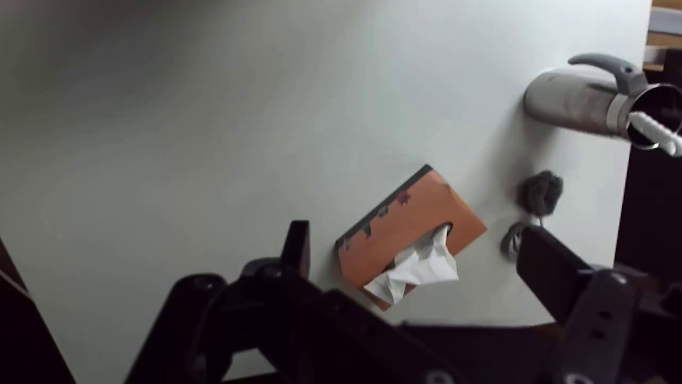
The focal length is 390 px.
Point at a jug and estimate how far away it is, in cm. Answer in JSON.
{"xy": [575, 101], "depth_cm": 53.2}
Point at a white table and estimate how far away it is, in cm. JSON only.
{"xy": [213, 160], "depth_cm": 69.3}
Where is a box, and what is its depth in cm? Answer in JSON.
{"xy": [399, 230], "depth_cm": 64.2}
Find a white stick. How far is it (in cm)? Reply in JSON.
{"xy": [658, 135], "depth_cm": 36.7}
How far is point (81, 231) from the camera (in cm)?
70.9
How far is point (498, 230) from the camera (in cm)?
82.0
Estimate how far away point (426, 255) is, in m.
0.62
